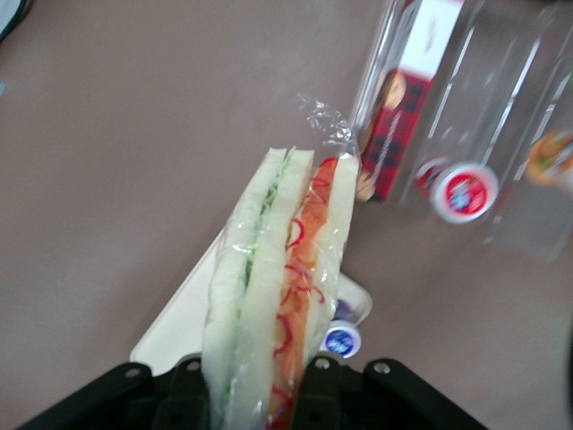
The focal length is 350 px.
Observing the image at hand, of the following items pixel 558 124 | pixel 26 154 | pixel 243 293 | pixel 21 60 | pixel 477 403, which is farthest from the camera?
pixel 477 403

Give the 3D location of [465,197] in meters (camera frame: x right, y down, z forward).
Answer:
(0.167, -0.017, 0.328)

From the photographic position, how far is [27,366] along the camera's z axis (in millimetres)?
638

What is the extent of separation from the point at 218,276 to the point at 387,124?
0.993 feet

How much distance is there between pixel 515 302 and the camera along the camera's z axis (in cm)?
53.8

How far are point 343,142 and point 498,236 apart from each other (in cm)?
27.2

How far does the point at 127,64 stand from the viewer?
481 millimetres

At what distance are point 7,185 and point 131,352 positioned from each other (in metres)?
0.34

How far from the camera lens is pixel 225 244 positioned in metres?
0.14

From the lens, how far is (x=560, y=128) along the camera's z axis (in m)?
0.46

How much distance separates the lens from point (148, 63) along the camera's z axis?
479mm

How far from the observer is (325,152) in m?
0.50

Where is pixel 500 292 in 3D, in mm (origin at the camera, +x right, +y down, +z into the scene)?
(328, 121, 535)

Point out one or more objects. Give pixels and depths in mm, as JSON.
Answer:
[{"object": "tray", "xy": [180, 323], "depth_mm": 584}, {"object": "sandwich", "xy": [278, 287], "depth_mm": 126}]

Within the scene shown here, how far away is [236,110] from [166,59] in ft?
0.39

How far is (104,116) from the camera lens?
1.653 ft

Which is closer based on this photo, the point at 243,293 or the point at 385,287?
the point at 243,293

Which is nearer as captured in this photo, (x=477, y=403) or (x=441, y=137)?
(x=441, y=137)
